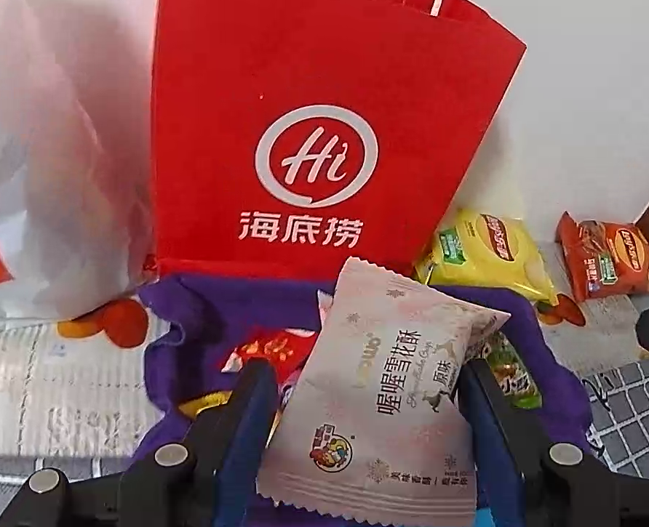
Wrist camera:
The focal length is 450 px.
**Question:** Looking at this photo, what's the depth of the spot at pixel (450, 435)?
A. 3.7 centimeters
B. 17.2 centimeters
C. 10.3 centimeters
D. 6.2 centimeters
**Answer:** C

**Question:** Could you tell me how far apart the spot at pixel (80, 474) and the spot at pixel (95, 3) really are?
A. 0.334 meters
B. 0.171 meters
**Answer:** A

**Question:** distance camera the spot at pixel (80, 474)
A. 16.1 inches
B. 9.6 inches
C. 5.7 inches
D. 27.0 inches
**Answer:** B

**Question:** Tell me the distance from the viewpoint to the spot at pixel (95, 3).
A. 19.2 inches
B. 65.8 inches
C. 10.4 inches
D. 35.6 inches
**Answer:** C

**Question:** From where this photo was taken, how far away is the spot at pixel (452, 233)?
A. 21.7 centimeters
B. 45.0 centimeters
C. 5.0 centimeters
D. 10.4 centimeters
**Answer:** B

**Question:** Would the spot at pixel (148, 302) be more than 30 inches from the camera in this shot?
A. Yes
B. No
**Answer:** B

